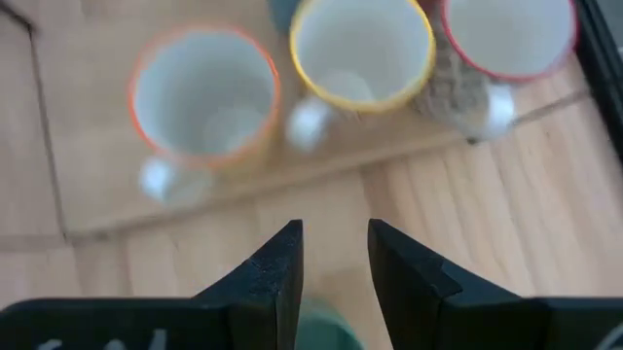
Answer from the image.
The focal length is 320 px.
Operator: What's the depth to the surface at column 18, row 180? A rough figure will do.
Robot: 12 inches
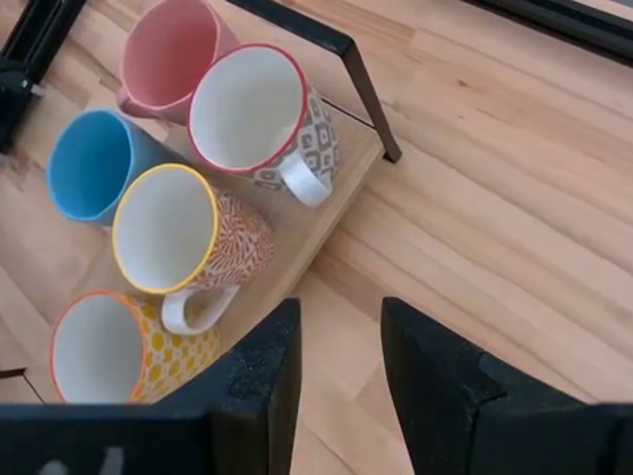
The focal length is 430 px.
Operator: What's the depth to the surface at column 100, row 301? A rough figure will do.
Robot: 11 inches
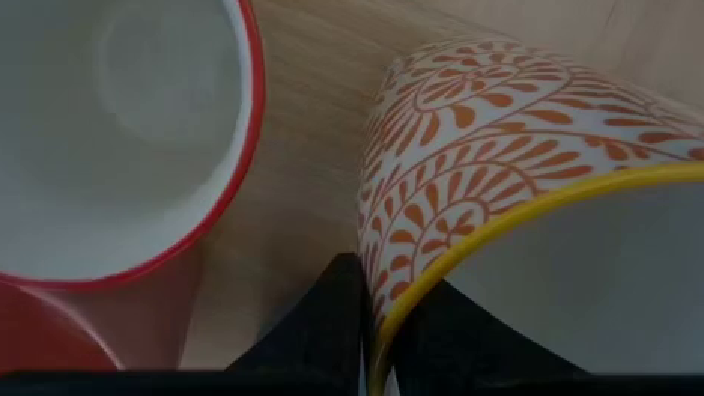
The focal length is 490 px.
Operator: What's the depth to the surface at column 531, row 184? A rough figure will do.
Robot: 3 inches
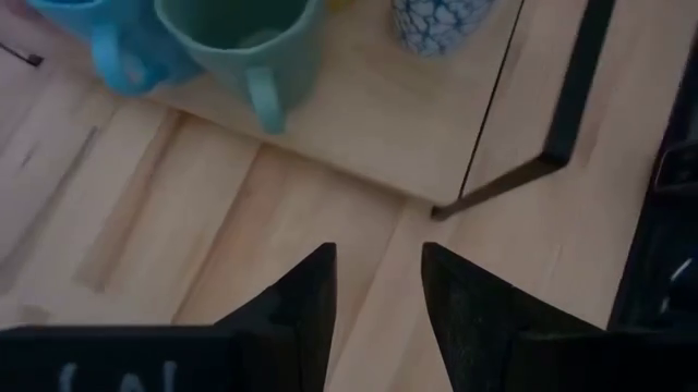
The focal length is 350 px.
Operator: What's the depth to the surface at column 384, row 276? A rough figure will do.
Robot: 12 inches
